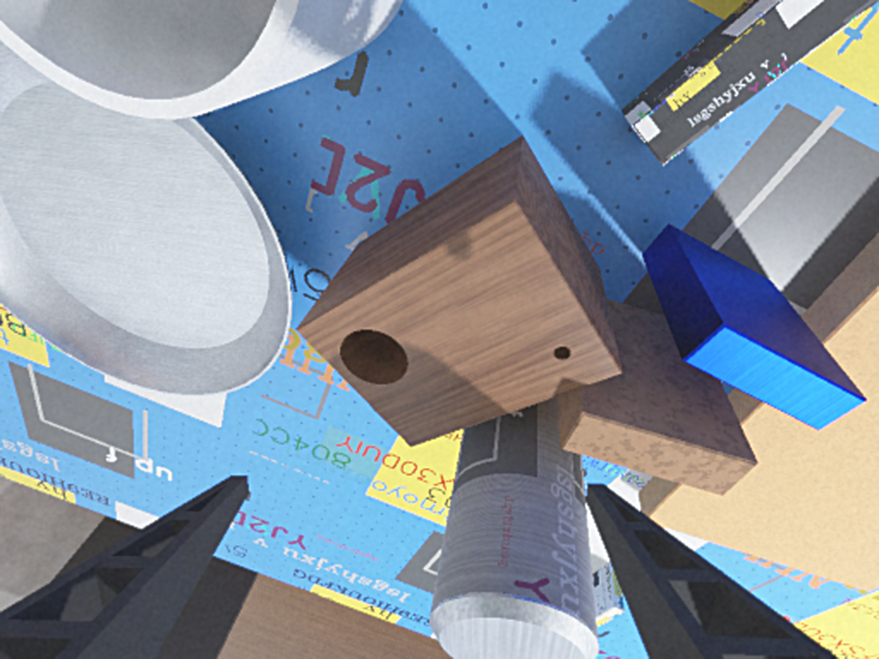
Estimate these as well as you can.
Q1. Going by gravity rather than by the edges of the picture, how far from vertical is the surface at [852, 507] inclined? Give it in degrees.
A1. 90°

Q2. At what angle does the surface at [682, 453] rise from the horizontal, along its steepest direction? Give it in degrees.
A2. 1°

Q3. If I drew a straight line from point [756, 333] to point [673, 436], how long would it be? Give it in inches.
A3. 1.6in

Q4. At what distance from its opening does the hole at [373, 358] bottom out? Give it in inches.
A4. 0.9in

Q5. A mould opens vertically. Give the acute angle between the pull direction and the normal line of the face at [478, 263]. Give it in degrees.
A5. 0°

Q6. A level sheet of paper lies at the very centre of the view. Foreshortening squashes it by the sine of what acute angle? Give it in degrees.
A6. 53°

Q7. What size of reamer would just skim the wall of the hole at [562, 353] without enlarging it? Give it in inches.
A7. 0.2in

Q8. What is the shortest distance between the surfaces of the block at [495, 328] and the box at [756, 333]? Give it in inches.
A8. 0.7in

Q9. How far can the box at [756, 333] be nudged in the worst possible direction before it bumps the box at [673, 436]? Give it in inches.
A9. 0.6in

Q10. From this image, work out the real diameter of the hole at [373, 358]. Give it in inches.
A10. 1.0in

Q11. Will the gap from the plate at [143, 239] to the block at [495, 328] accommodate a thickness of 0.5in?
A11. Yep

